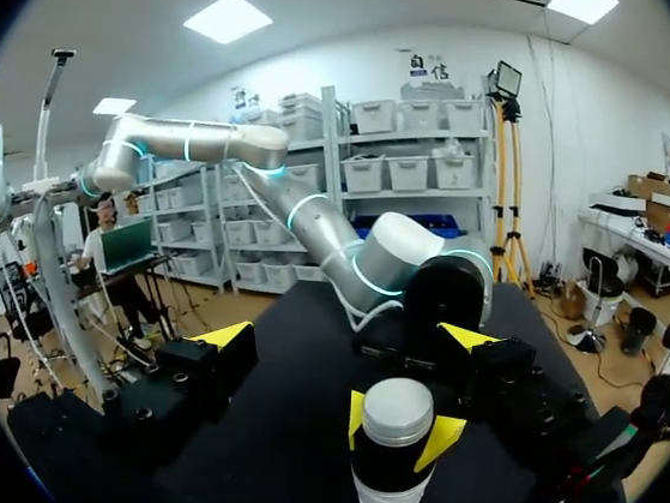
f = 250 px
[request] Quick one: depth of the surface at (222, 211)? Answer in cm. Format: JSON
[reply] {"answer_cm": 225}
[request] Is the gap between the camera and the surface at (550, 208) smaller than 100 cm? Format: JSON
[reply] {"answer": false}
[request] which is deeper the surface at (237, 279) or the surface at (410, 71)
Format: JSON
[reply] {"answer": "surface at (237, 279)"}
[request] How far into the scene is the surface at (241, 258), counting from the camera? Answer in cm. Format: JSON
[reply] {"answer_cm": 241}
